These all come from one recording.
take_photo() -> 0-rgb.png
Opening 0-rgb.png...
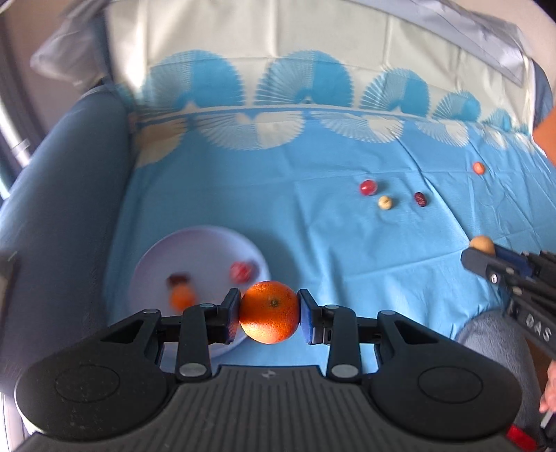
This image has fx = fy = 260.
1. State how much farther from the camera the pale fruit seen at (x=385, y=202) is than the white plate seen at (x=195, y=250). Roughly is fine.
60 millimeters
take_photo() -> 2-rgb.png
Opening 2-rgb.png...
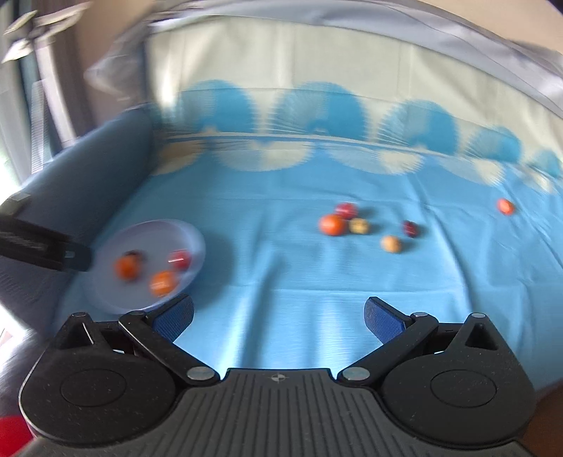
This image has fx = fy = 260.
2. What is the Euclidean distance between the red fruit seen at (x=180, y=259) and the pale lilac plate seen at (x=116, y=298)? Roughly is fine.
121 millimeters
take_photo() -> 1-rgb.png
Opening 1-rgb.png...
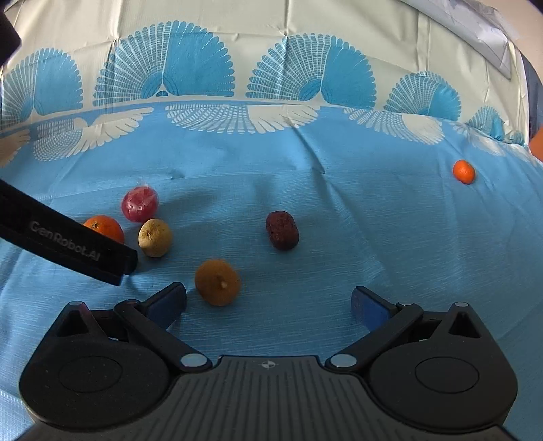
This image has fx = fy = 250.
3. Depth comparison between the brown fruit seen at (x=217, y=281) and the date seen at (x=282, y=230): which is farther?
the date
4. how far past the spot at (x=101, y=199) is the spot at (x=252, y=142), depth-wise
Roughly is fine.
93 millimeters
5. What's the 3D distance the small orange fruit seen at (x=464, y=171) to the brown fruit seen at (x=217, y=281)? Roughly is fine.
358 millimeters
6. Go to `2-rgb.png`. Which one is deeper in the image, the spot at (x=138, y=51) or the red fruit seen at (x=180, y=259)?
the spot at (x=138, y=51)
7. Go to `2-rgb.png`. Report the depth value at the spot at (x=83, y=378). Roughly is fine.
45 millimeters
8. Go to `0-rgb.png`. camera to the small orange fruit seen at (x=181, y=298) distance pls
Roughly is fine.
314 millimeters
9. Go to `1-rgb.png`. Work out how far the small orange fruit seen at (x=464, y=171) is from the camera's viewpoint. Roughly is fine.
280 millimeters
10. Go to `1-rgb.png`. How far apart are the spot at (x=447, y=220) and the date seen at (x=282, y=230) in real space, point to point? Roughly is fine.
180 millimeters
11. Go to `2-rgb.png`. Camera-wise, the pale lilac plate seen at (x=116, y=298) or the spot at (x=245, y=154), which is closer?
the pale lilac plate seen at (x=116, y=298)
